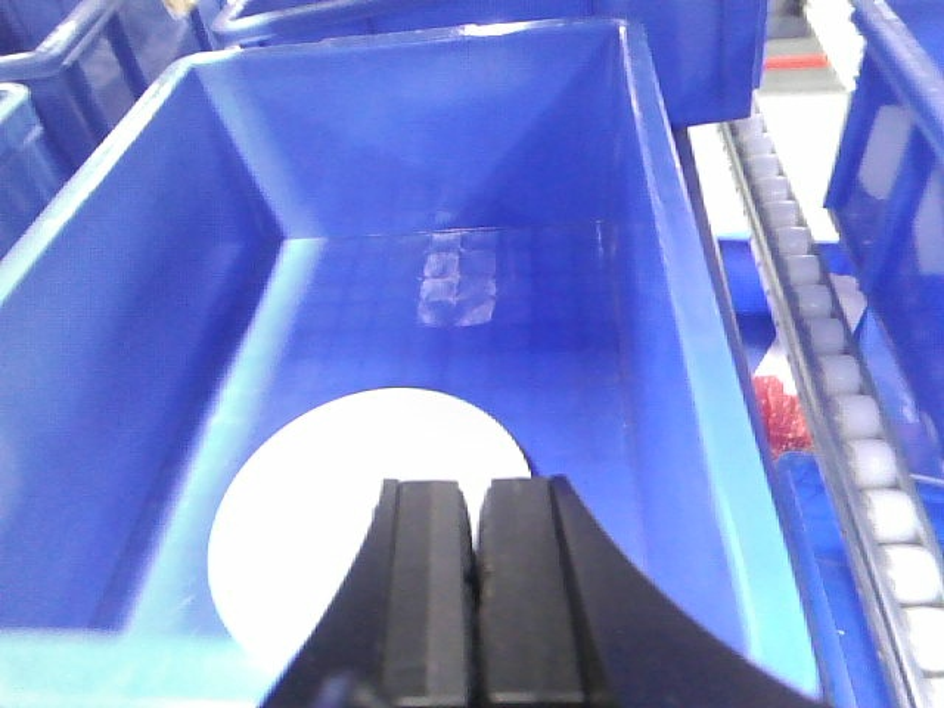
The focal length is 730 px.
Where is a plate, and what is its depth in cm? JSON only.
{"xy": [347, 494], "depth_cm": 41.9}
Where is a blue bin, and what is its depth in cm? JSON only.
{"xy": [693, 370], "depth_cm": 28.2}
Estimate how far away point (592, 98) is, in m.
0.567
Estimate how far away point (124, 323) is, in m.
0.454
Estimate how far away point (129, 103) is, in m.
0.658
